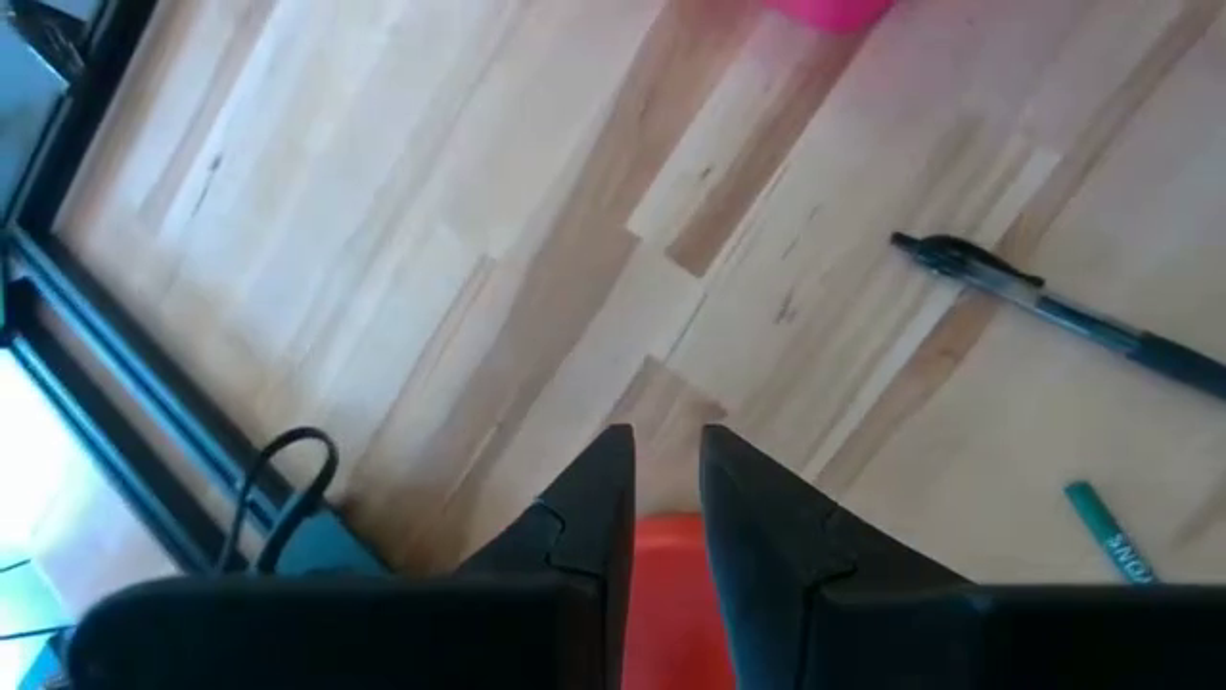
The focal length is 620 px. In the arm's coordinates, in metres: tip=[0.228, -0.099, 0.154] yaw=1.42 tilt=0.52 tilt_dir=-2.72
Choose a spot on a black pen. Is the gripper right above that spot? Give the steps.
Black pen: at (960, 259)
Going straight down, the gripper lands at: (756, 423)
Gap right in the picture ≈ 0.079 m
Gap up in the picture ≈ 0.064 m
Picture right, in the arm's axes = (cos(yaw), sin(yaw)) = (cos(1.42), sin(1.42)) = (0.150, 0.989)
Picture up, in the arm's axes = (-sin(yaw), cos(yaw)) = (-0.989, 0.150)
Move = gap right * picture right + gap up * picture up = 0.079 * (0.150, 0.989) + 0.064 * (-0.989, 0.150) = (-0.051, 0.088) m
New position = tip + move = (0.228, -0.099) + (-0.051, 0.088) = (0.177, -0.011) m
Distance to move = sqrt((-0.051)^2 + 0.088^2) = 0.102 m
Lined up (within 0.02 m)? 0.102 >= 0.02, so no
